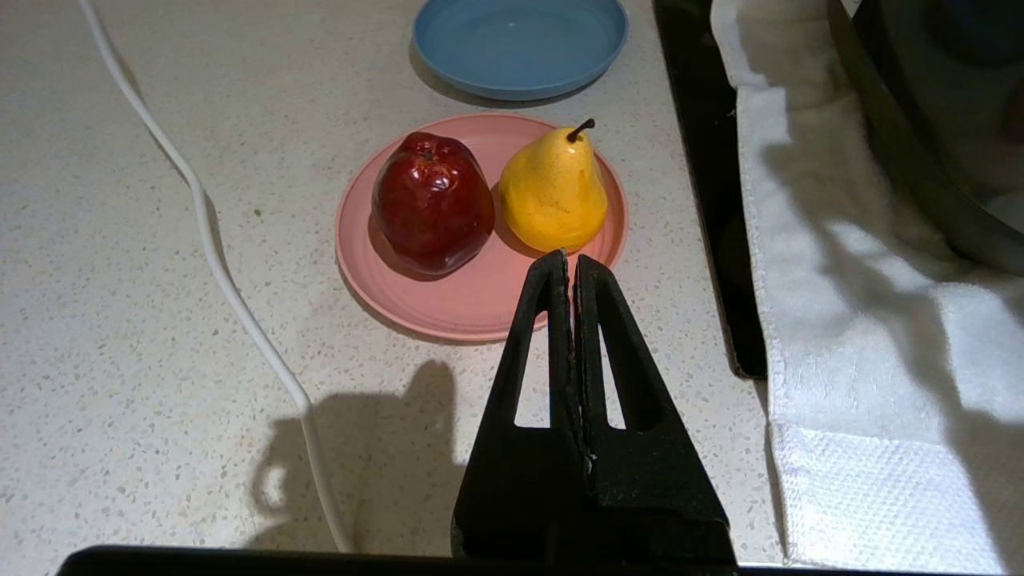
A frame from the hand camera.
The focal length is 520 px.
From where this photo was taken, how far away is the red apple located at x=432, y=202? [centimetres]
29.9 centimetres.

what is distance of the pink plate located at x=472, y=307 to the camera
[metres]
0.344 metres.

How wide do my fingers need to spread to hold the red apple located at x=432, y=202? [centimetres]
7.2 centimetres.

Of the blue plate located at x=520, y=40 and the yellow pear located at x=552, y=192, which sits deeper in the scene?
The blue plate.

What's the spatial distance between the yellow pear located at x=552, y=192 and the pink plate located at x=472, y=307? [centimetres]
9.1 centimetres.

